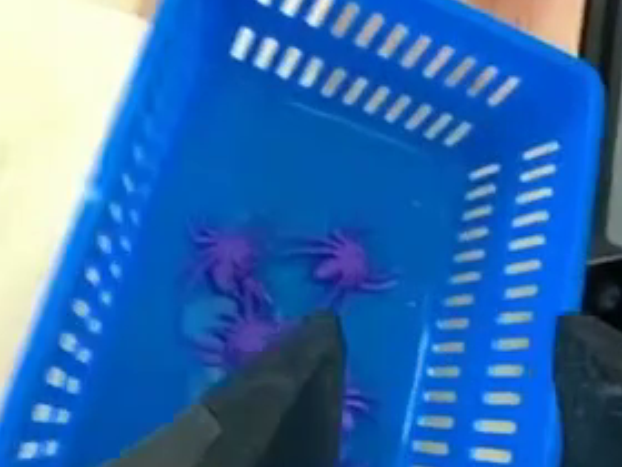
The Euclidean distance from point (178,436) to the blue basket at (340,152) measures 16.2 cm.
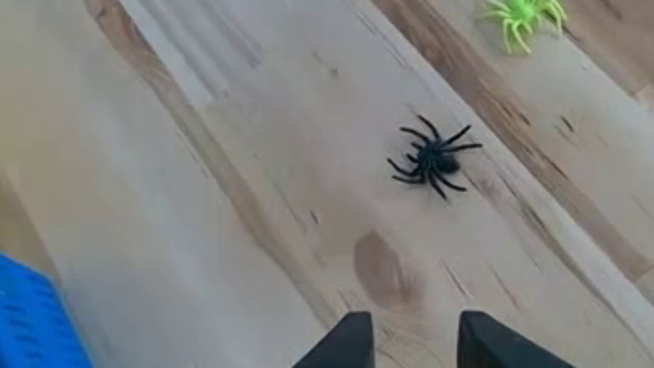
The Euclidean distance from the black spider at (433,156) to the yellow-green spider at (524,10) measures 6.6 cm.
